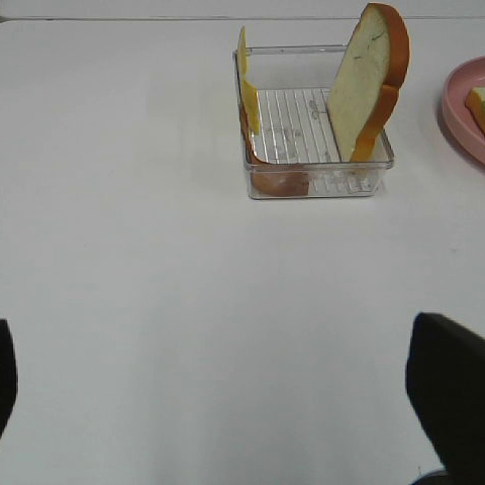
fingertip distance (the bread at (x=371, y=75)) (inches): 15
